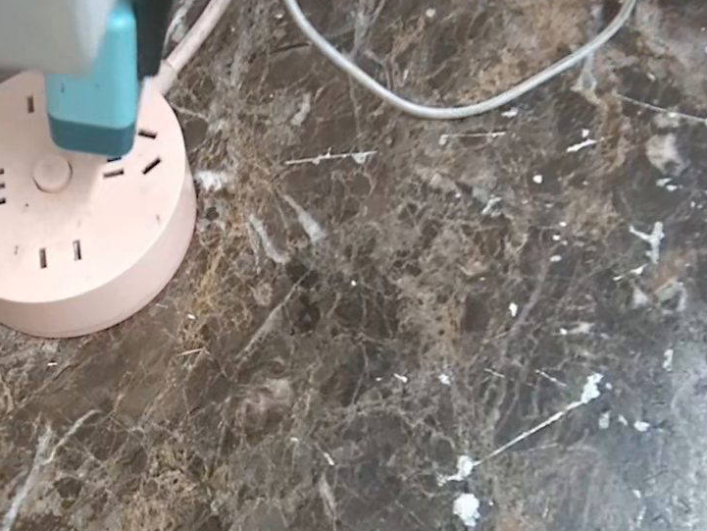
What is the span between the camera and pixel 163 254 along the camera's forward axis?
0.757 ft

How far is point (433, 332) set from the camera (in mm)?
248

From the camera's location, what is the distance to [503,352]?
0.810ft

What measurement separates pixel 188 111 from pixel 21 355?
0.397ft

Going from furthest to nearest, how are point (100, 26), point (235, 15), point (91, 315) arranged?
point (235, 15)
point (91, 315)
point (100, 26)

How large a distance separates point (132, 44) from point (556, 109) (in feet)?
0.581

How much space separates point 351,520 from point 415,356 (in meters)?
0.058

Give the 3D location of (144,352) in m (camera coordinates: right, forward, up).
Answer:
(-0.077, 0.233, -0.030)

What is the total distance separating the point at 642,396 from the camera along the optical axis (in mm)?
245

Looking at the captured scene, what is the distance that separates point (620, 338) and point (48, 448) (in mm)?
198

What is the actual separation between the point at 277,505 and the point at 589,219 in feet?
0.485

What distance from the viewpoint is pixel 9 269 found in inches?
8.33

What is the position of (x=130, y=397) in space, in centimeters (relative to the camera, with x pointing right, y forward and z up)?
(-7.9, 22.5, -4.4)

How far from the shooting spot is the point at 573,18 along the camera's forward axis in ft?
1.038

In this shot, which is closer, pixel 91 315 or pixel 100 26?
pixel 100 26

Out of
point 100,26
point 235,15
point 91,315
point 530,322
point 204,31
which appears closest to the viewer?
point 100,26

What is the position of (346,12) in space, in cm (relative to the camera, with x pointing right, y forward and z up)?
(-0.7, 31.3, 10.1)

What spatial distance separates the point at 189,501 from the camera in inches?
8.30

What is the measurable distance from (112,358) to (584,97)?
0.203 m

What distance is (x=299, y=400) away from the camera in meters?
0.231

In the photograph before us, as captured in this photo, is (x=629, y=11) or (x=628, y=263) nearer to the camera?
(x=628, y=263)

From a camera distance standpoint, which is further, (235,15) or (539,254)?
(235,15)

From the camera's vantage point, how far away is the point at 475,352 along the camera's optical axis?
0.246m
